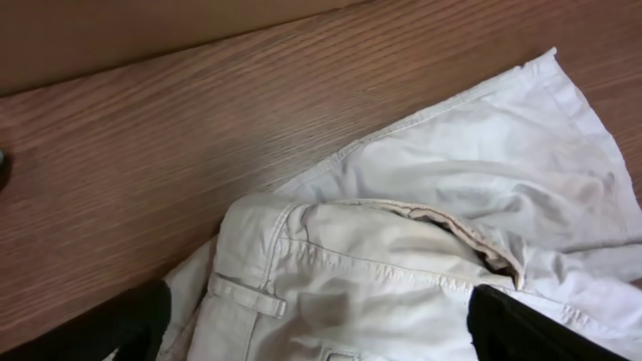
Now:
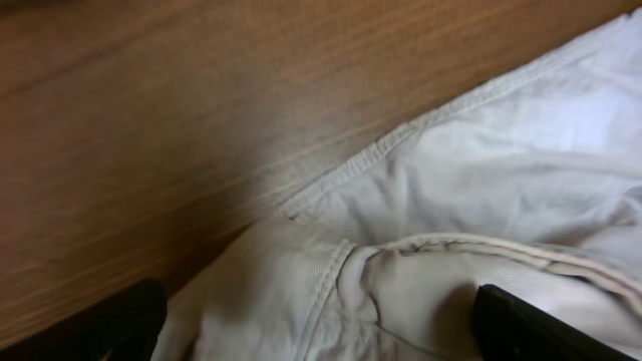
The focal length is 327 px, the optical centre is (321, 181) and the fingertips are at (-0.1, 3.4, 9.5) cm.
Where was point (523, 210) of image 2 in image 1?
[440, 199]
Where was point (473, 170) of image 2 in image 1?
[403, 171]
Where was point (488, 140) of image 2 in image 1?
[414, 151]
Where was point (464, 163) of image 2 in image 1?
[397, 166]
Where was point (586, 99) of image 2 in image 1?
[485, 124]
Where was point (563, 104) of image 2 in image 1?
[467, 127]
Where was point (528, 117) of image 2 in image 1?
[442, 136]
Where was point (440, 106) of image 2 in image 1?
[382, 128]
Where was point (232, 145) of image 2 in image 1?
[241, 152]
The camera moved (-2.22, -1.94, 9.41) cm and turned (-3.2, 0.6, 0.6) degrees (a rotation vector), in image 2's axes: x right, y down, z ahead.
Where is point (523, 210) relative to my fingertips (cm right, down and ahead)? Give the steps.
Match in image 1: (440, 199)
Lens distortion: small
Without the rotation = (440, 199) rotated by (3.2, -0.6, -0.6) degrees = (436, 179)
Parallax in x = 436 − 523 = -87 px
Pixels from centre = 436 − 321 = 115 px
Depth = (focal length × move right − pixels from centre × move ahead) ÷ parallax = (327 × (-2.22) − 115 × 9.41) ÷ (-87) = (-725.94 − 1082.15) ÷ (-87) = -1808.09 ÷ (-87) = 20.8 cm
Right of the camera ≈ 13.0 cm
Down from the camera ≈ 1.8 cm
From the fingertips = (right, down, depth) − fingertips = (13.0, 1.8, 20.8) − (-0.1, 3.4, 9.5) = (13.1, -1.6, 11.3) cm
Would the fingertips close on that exact spot? no
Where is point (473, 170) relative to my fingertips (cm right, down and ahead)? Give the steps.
Match in image 1: (403, 171)
Lens distortion: small
Without the rotation = (403, 171) rotated by (3.2, -0.6, -0.6) degrees = (399, 152)
Parallax in x = 399 − 473 = -74 px
Pixels from centre = 399 − 321 = 78 px
Depth = (focal length × move right − pixels from centre × move ahead) ÷ parallax = (327 × (-2.22) − 78 × 9.41) ÷ (-74) = (-725.94 − 733.98) ÷ (-74) = -1459.92 ÷ (-74) = 19.7 cm
Right of the camera = (x − centre x) × depth ÷ focal length = (473 − 321) × 19.7 ÷ 327 = 9.2 cm
Down from the camera = (y − centre y) × depth ÷ focal length = (170 − 181) × 19.7 ÷ 327 = -0.7 cm
From the fingertips = (right, down, depth) − fingertips = (9.2, -0.7, 19.7) − (-0.1, 3.4, 9.5) = (9.3, -4.1, 10.2) cm
Would the fingertips close on that exact spot? no
